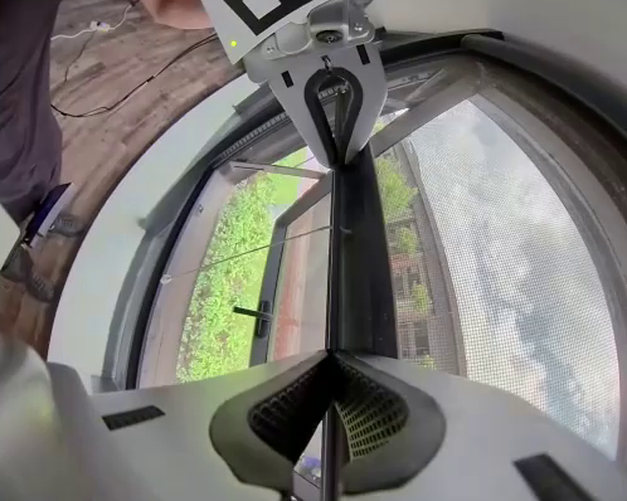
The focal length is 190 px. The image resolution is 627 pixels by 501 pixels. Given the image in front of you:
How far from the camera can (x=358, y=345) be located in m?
0.104

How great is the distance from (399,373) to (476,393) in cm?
3.1

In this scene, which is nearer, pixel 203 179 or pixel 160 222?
pixel 203 179

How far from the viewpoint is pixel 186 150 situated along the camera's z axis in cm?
126.5

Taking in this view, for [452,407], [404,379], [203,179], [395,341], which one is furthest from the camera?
[203,179]

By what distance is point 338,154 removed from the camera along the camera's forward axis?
16.6 centimetres

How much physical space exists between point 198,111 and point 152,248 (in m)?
1.373

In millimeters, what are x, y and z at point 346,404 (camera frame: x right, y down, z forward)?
(16, 79, 79)

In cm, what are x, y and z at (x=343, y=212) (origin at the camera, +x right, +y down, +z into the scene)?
(2.2, -2.9, 14.0)

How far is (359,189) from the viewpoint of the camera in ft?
0.469

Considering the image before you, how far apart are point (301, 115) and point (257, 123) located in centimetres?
38.5

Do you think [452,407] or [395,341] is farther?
[395,341]

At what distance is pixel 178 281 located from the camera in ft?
1.391

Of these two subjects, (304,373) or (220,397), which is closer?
(220,397)

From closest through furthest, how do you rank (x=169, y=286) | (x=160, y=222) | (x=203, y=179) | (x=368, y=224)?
(x=368, y=224) < (x=169, y=286) < (x=203, y=179) < (x=160, y=222)

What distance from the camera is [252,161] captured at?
55.5cm

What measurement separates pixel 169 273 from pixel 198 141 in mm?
1496

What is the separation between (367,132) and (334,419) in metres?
0.213

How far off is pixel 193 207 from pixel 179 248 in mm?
127

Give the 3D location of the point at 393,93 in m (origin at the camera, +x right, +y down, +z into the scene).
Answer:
(0.160, -0.332, 0.315)

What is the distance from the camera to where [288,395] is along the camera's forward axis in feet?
0.212

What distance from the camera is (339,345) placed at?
0.354 ft

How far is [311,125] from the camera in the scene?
0.147 m
